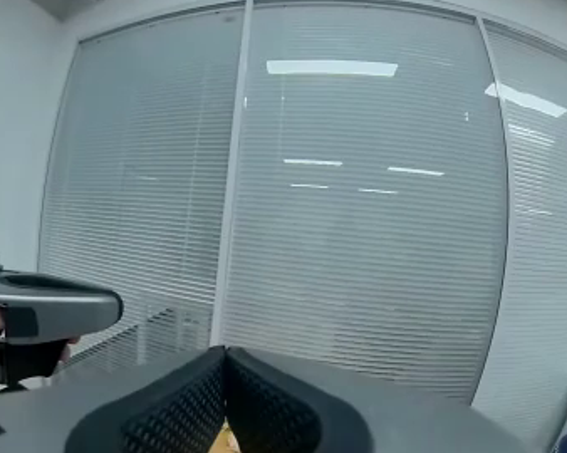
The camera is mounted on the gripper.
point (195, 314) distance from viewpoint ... 93.6 centimetres
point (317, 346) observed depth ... 89.9 centimetres
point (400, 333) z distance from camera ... 88.3 centimetres
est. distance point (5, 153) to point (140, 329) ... 134.0 centimetres
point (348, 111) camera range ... 98.7 centimetres
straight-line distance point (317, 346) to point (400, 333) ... 30.1 centimetres
